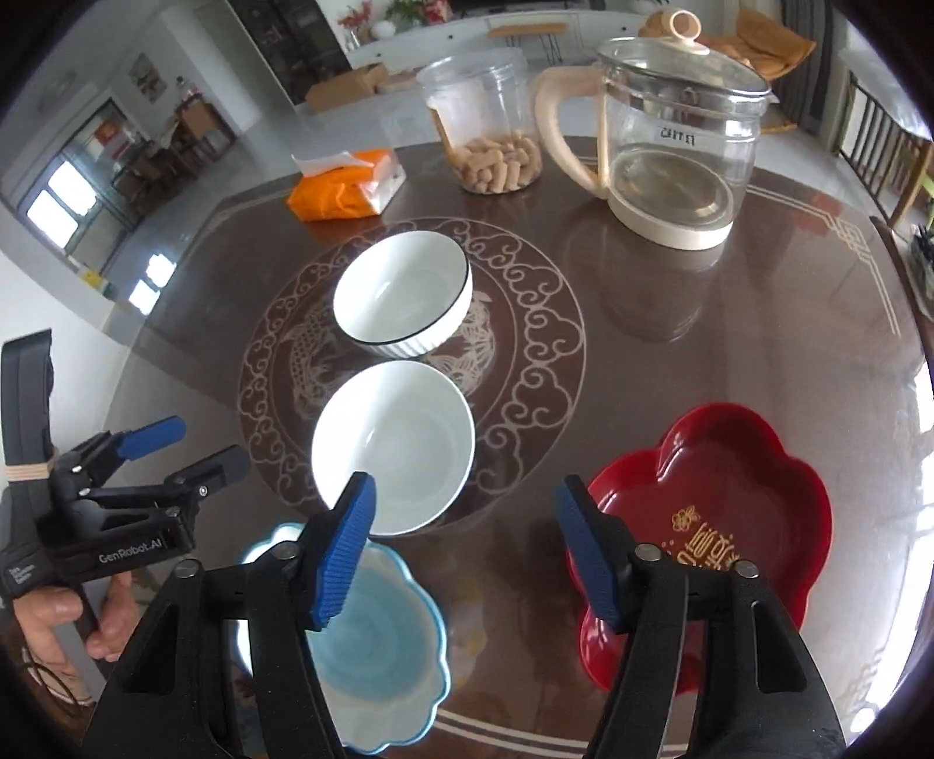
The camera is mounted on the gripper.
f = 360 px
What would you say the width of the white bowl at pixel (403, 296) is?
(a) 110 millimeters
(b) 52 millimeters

a

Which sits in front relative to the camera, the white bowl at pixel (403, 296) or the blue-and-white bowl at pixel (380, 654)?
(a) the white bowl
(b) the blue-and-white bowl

b

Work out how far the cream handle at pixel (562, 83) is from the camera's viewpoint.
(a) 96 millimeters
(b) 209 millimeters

b

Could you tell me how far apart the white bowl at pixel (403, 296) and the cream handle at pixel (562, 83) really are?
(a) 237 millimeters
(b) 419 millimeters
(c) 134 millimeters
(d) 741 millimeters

a

